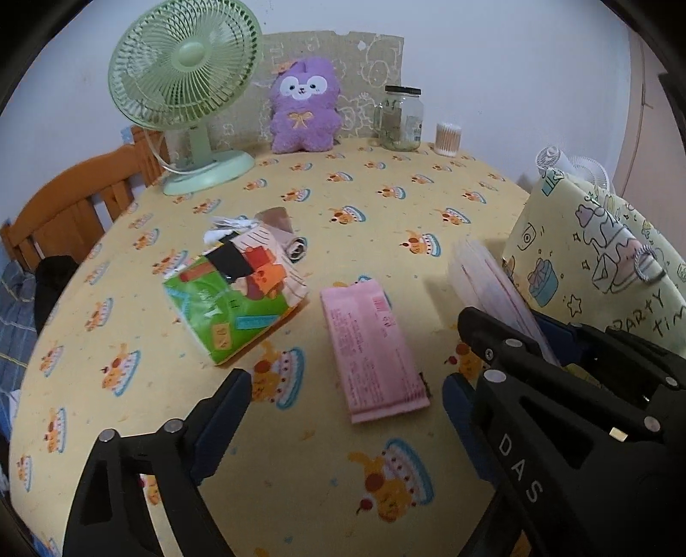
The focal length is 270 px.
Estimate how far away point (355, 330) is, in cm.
14.8
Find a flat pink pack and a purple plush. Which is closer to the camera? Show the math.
Flat pink pack: pixel (369, 343), depth ≈ 14.2 cm
Purple plush: pixel (305, 107), depth ≈ 38.8 cm
Compare the depths: 14.2 < 38.8
Answer: flat pink pack
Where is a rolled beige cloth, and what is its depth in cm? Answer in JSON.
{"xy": [283, 227], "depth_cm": 20.4}
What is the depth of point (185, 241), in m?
0.23
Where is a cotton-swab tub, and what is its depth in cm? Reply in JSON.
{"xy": [448, 139], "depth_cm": 45.4}
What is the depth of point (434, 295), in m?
0.18
